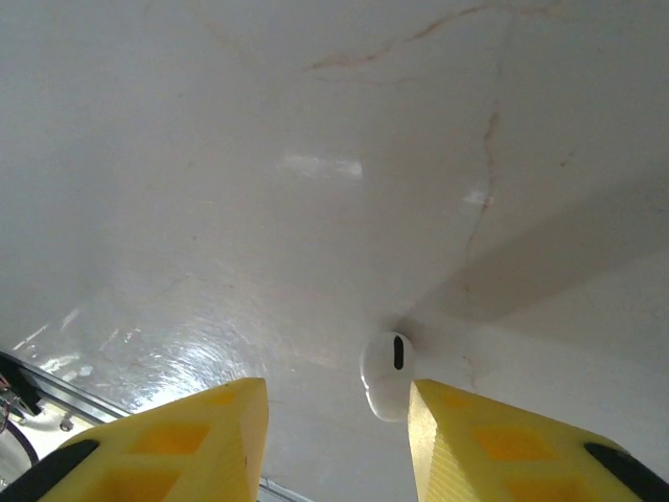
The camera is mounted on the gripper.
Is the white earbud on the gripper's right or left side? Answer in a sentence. Aligning the TCP with the white earbud requires a shift to the right.
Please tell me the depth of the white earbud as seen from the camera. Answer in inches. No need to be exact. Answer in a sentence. The picture puts the white earbud at a depth of 4 inches.
